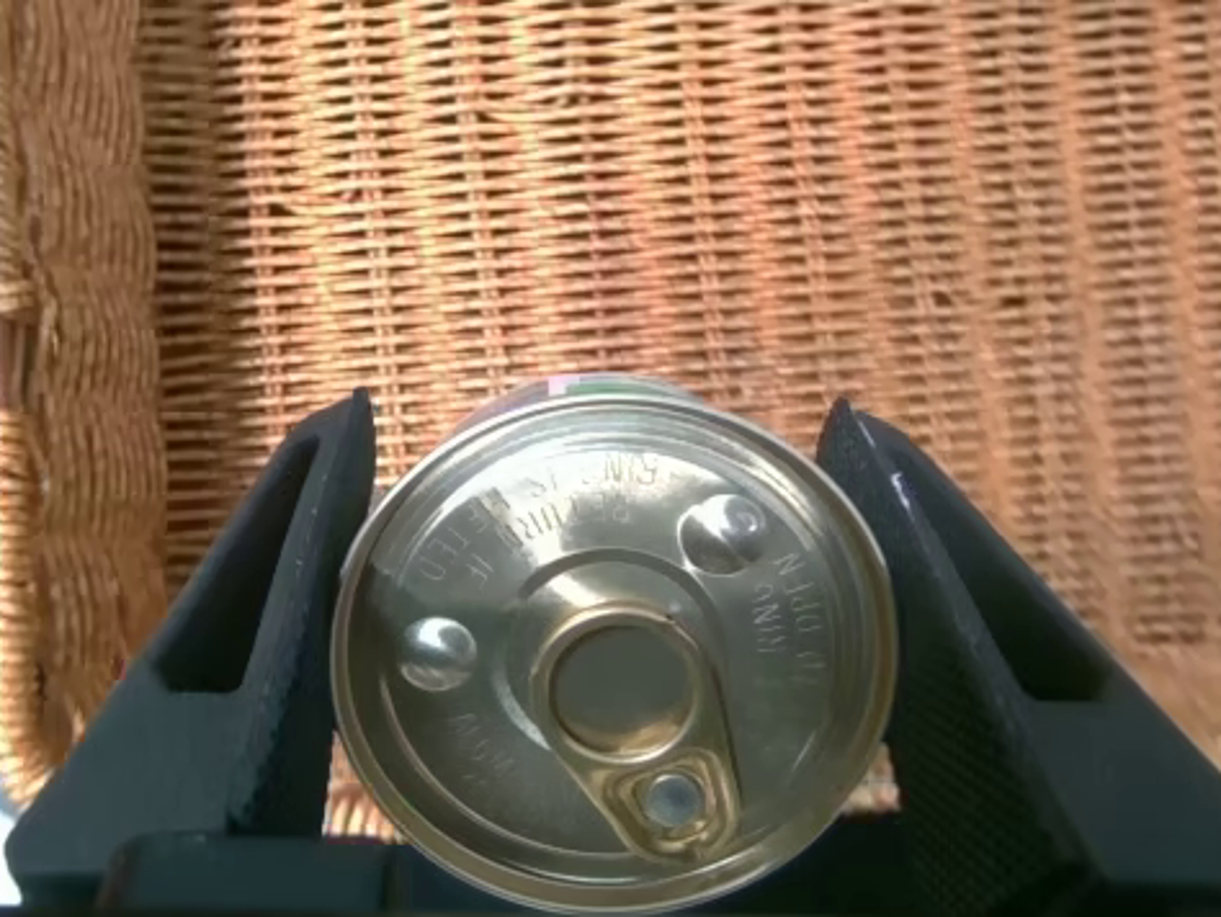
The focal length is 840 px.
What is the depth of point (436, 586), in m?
0.098
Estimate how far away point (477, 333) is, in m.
0.221
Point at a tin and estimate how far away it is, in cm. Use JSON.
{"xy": [616, 655], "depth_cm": 9.5}
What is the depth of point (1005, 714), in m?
0.078
